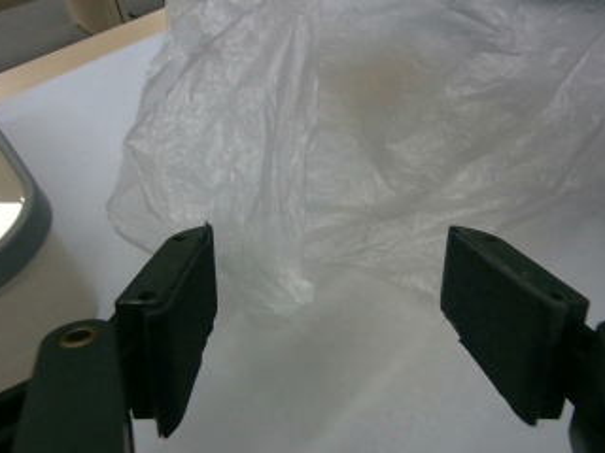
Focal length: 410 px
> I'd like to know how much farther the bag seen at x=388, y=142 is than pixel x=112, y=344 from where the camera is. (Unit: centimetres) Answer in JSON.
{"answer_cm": 25.2}
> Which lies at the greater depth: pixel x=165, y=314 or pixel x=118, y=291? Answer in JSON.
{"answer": "pixel x=118, y=291"}
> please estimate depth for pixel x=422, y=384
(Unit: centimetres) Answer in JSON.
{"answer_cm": 20.4}
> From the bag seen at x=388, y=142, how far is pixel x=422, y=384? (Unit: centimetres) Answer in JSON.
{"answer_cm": 18.1}
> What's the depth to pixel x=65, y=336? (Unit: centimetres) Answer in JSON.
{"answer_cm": 6.6}
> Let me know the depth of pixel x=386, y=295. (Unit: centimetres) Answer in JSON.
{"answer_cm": 23.6}
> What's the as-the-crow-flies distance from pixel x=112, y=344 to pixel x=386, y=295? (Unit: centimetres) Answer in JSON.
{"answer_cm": 19.0}
